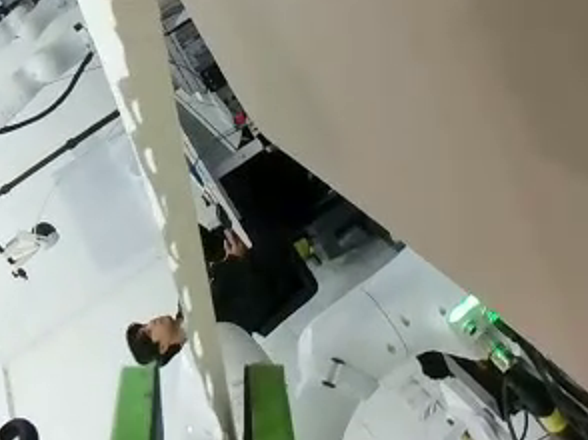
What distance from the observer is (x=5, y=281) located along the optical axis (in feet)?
10.704

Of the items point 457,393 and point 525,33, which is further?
point 457,393

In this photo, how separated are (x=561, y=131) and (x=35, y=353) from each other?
3.510m

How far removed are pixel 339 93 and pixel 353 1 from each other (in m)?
0.140

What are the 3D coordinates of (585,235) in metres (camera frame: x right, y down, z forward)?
(0.137, 0.007, 0.326)

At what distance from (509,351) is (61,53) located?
1664 millimetres

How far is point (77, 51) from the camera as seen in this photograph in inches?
81.07

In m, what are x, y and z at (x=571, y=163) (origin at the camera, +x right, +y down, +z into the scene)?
(0.120, -0.024, 0.300)

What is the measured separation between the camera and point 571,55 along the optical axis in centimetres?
25.2

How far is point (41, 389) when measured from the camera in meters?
3.242

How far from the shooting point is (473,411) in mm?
1108

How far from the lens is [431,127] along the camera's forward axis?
0.421 meters

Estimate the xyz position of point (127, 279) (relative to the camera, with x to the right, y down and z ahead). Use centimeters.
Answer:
(-80.4, 28.7, 345.1)

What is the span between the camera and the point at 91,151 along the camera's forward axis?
125.17 inches

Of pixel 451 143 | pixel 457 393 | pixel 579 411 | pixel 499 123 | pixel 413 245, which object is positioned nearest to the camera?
pixel 499 123

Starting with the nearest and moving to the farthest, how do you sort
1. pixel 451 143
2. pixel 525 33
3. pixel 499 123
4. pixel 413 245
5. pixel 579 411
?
pixel 525 33
pixel 499 123
pixel 451 143
pixel 413 245
pixel 579 411

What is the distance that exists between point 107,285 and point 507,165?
3.253 m

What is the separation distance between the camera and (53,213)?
10.540ft

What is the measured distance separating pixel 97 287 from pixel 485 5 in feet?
10.894

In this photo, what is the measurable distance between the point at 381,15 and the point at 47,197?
303.3 centimetres

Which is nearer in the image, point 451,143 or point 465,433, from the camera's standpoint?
point 451,143

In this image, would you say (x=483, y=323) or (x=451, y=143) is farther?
(x=483, y=323)

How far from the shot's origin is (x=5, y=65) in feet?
6.544
